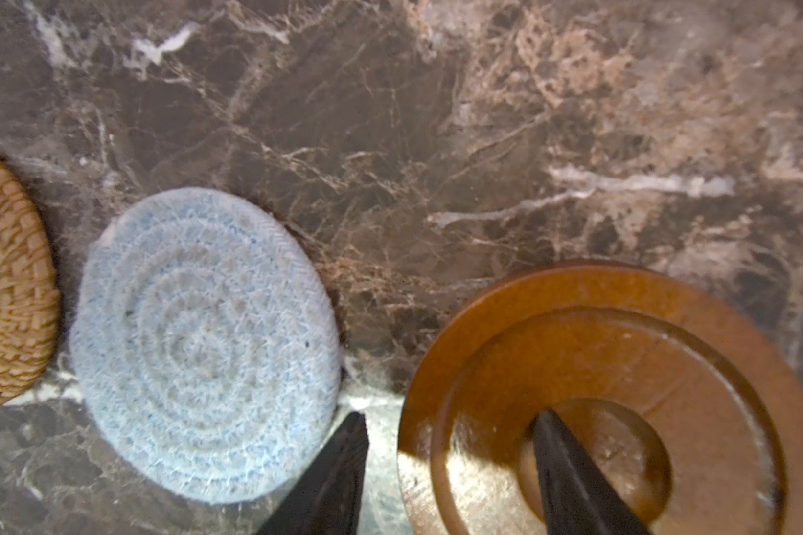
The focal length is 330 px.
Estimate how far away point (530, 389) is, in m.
0.090
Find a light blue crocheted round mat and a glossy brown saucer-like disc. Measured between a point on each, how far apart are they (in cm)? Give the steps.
Light blue crocheted round mat: pixel (204, 345), depth ~ 11.4 cm
Glossy brown saucer-like disc: pixel (642, 355), depth ~ 8.3 cm
Gap in the image plane ~ 13.4 cm
Depth gap = 11.4 - 8.3 = 3.1 cm
Total distance = sqrt(gap in the image plane**2 + depth gap**2) = sqrt(13.4**2 + 3.1**2) = 13.8 cm
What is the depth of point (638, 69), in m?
0.088
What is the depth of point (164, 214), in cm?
11.2
